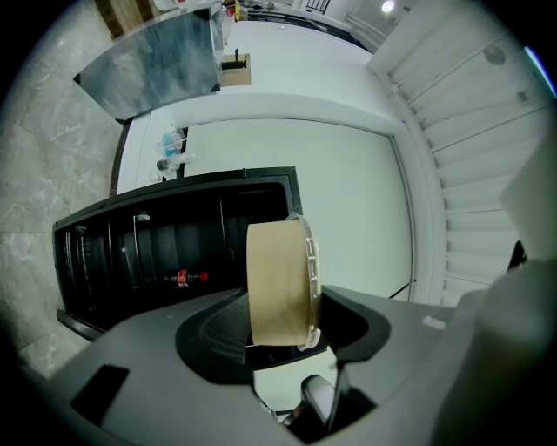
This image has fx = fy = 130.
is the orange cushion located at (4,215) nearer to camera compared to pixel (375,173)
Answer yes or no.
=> Orange cushion not visible
